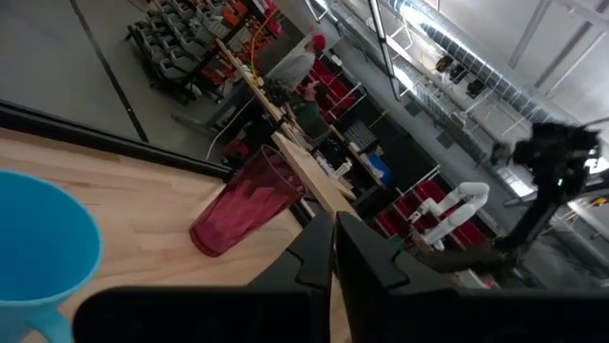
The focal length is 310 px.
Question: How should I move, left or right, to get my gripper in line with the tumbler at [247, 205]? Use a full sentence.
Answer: With the gripper as reference, the tumbler at [247, 205] sits to the left.

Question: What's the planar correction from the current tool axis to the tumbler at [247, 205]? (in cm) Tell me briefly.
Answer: The gripper should go 8.8 cm left and 12.1 cm down.

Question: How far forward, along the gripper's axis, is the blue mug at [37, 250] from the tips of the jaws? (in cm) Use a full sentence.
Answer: Counting only the direction the gripper points, the blue mug at [37, 250] is ahead of the jaw tips by 7.5 cm.

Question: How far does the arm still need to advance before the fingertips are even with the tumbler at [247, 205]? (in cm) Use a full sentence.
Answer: The along-axis distance from the fingertips to the tumbler at [247, 205] works out to 27.1 cm.

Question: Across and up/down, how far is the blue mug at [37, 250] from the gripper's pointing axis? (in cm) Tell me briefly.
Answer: Move 18.8 cm left and 6.0 cm down.

